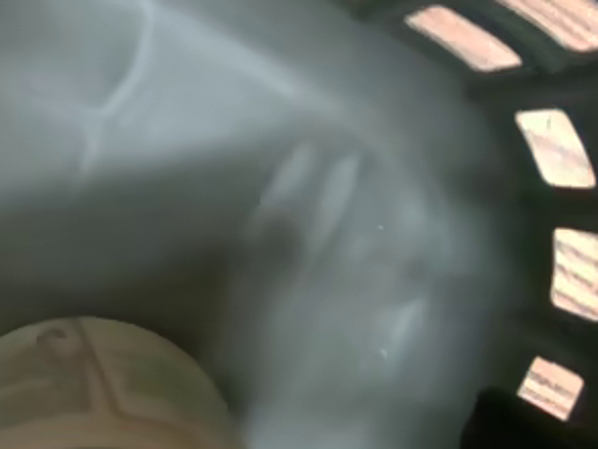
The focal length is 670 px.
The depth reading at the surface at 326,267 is 152 millimeters.
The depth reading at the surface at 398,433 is 160 millimeters.
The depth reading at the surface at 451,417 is 157 millimeters.
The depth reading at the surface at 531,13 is 107 millimeters.
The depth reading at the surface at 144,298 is 142 millimeters.
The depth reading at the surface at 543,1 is 102 millimeters.
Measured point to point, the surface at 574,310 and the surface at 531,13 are 62 millimeters apart.
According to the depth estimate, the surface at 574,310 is 141 millimeters from the camera.
